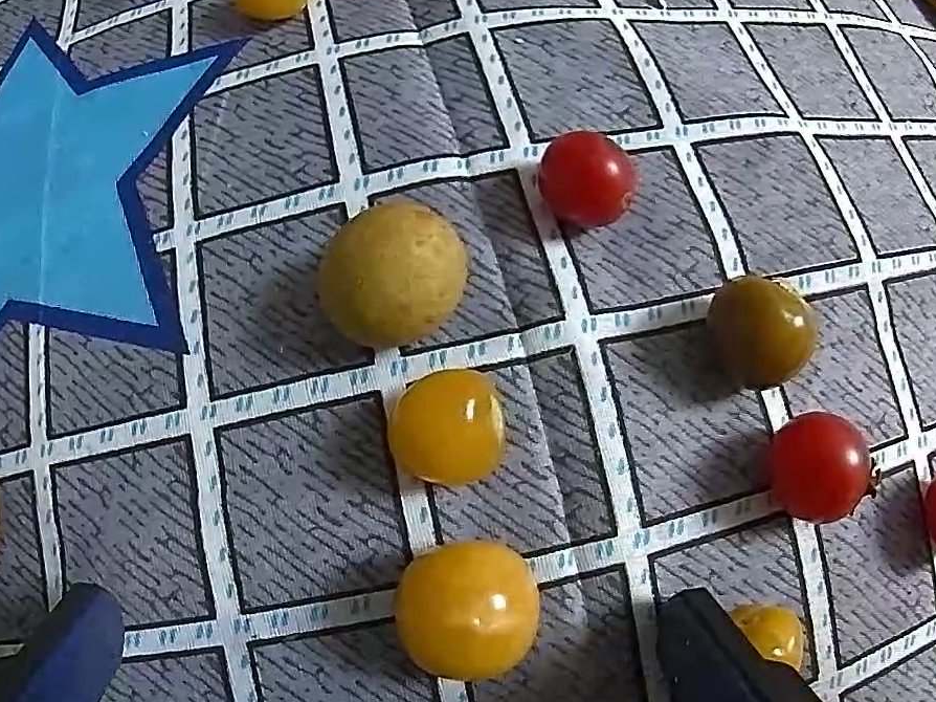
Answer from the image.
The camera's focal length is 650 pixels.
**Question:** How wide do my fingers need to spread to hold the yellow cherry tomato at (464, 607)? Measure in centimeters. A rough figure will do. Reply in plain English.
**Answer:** From the image, the width of the yellow cherry tomato at (464, 607) is estimated at 2 cm.

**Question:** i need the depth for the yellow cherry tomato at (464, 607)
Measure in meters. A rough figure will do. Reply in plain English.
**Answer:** In this image, the depth of the yellow cherry tomato at (464, 607) is roughly 0.10 m.

